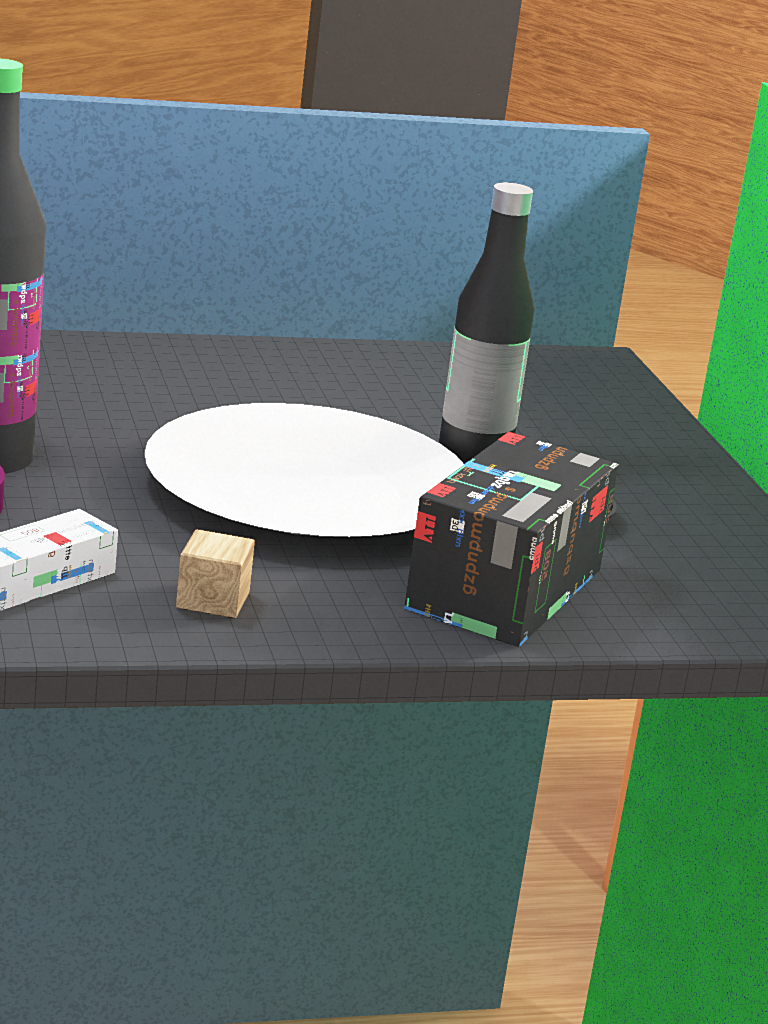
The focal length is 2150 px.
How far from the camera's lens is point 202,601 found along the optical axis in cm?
144.1

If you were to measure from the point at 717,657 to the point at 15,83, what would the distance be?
634 mm

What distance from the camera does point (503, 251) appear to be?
5.409 feet

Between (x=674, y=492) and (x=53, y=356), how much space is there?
544mm

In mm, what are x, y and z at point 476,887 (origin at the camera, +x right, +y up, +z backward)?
(102, -413, -2368)

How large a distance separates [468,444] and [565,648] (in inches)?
11.25

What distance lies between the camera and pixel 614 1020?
2.318 metres

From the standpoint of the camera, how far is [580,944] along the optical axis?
101.68 inches

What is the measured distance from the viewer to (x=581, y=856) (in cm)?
276.0

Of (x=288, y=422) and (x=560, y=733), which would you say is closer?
(x=288, y=422)

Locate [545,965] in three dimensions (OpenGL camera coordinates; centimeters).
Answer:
(19.0, -53.5, -253.5)

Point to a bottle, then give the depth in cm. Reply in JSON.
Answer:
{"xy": [491, 333], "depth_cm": 166.1}

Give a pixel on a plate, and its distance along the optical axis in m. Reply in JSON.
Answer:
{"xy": [299, 468], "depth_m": 1.679}

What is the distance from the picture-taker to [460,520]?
144.2 centimetres

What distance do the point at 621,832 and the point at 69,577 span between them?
1016 mm

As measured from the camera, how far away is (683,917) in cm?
214.0

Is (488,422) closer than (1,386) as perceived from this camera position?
No

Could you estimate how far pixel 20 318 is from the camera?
156.8cm
